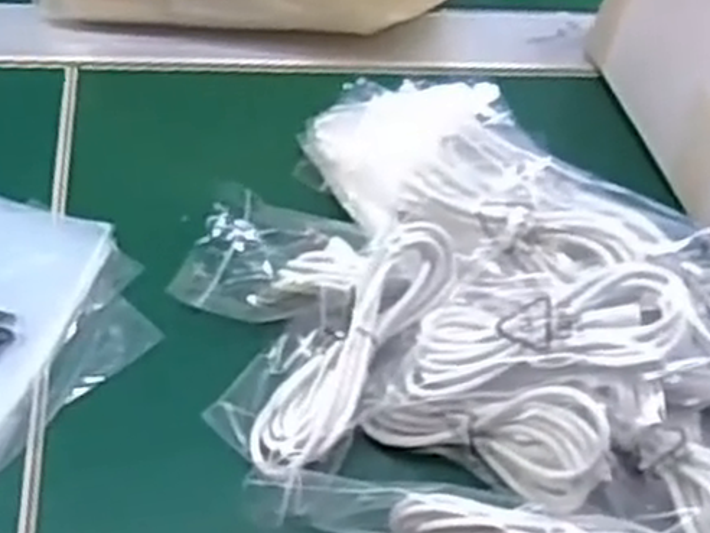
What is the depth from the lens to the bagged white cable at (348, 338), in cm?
39.8
